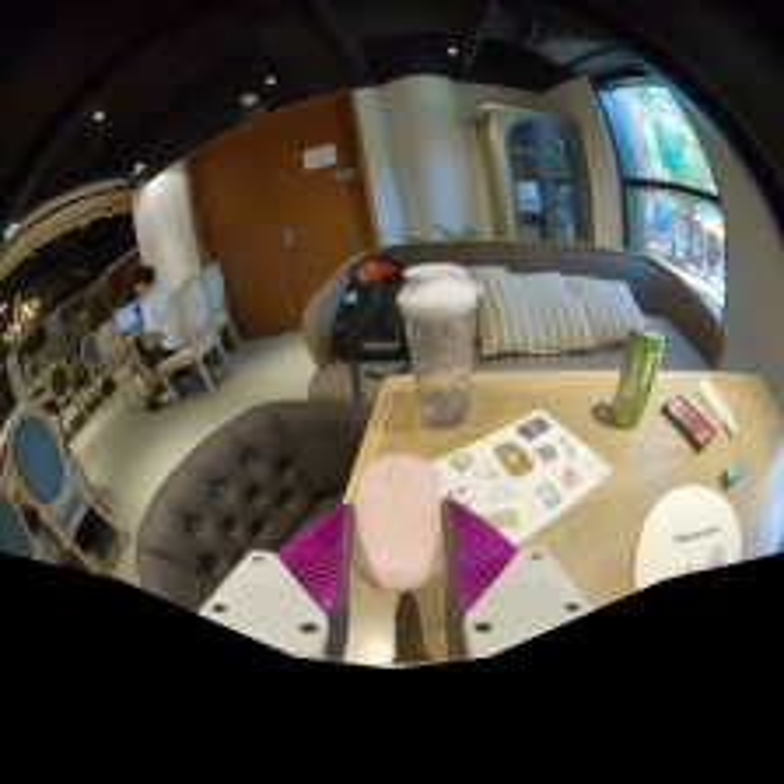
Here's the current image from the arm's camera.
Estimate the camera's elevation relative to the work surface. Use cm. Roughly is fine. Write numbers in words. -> Thirty centimetres.
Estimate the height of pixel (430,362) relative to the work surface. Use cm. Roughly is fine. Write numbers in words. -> Eleven centimetres.
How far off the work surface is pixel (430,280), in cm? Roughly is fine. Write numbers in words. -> Twenty-one centimetres.
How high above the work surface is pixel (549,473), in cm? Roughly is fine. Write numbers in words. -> Zero centimetres.
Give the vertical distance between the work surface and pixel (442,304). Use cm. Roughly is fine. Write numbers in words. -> Eighteen centimetres.
